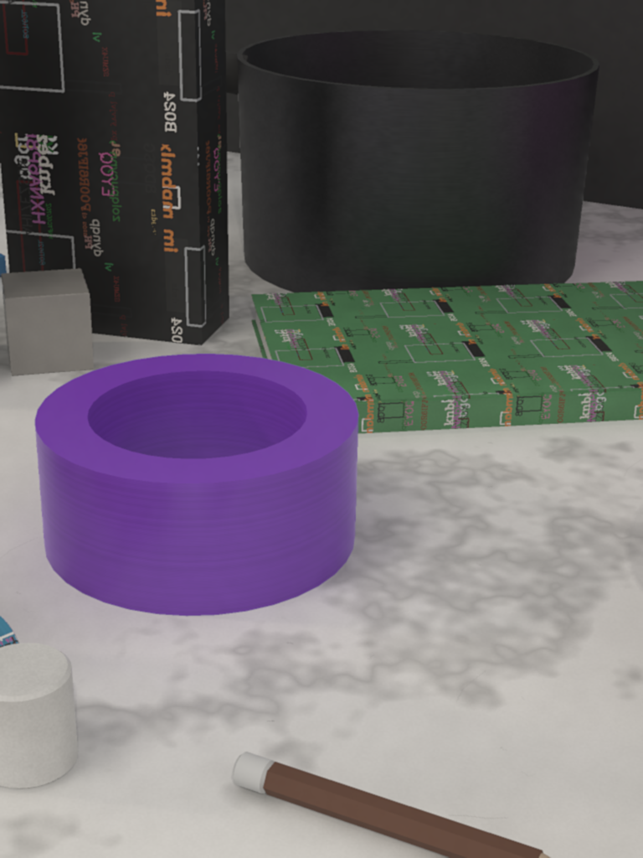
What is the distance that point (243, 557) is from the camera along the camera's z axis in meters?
0.439

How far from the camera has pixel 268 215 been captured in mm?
742

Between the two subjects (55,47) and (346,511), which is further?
(55,47)

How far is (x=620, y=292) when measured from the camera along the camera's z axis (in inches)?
27.77

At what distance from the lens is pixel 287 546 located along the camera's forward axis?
0.446m

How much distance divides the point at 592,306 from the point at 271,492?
30.5 centimetres

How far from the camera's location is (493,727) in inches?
15.47

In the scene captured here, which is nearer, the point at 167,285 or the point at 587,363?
the point at 587,363

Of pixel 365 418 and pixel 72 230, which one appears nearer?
pixel 365 418

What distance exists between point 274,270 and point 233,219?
13.4 centimetres

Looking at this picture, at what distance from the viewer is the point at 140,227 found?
2.135 ft

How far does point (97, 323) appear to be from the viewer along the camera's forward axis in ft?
2.223

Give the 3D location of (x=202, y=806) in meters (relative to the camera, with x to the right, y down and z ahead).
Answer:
(-0.031, 0.099, 0.360)

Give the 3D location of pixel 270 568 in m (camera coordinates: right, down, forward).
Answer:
(-0.017, 0.045, 0.445)

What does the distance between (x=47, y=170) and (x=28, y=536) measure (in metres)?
0.229

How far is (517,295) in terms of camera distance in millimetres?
699

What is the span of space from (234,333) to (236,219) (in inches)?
8.15
